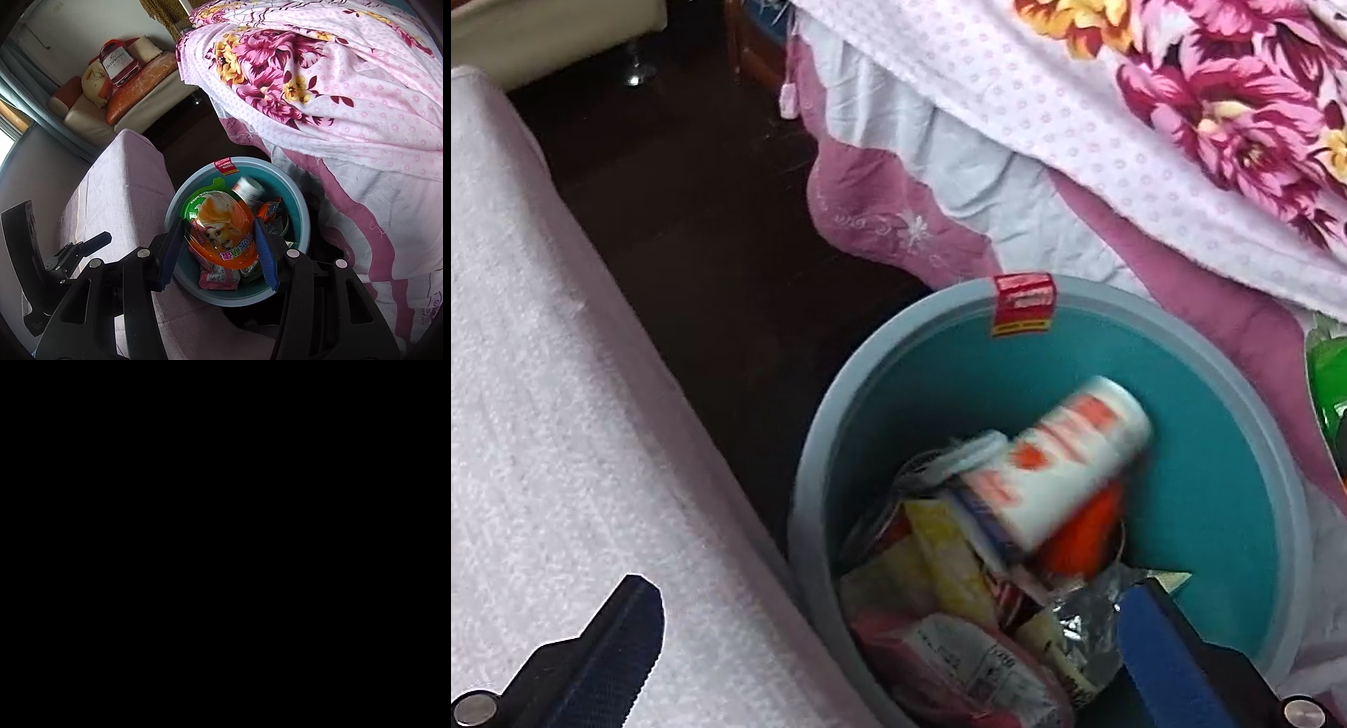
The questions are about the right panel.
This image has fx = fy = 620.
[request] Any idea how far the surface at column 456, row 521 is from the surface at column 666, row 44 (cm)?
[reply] Estimated: 121.3 centimetres.
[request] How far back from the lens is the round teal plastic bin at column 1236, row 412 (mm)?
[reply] 272 millimetres or so.
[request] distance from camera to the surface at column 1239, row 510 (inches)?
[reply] About 10.8 inches from the camera.
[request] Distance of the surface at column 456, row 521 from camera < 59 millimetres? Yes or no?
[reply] no
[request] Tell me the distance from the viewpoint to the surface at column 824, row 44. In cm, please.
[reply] Roughly 48.5 centimetres from the viewpoint.
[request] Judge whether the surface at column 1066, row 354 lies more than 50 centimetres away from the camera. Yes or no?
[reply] no
